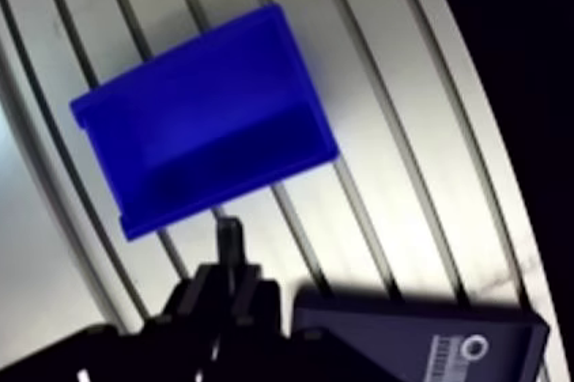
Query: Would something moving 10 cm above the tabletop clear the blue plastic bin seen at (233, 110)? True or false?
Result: true
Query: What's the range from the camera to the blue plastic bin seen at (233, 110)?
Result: 37.4 cm
